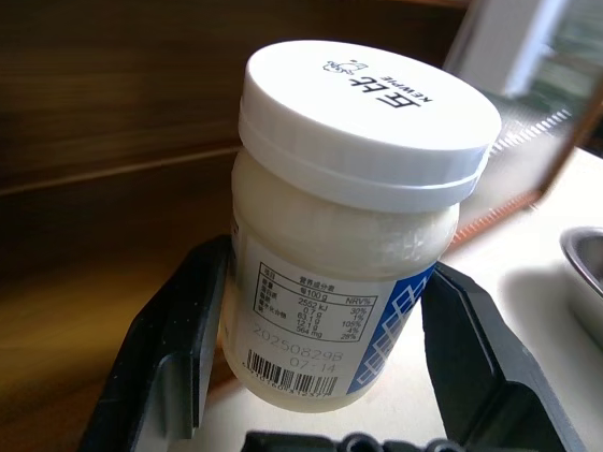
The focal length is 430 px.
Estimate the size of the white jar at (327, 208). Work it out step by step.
Physical span ≈ 9.1 cm
Endpoints: (253, 391), (391, 53)
Span in pixels = √((391 - 253)² + (391 - 53)²) = 365 px
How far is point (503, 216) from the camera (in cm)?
36.6
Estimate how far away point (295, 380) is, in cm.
10.3
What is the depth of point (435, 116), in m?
0.076
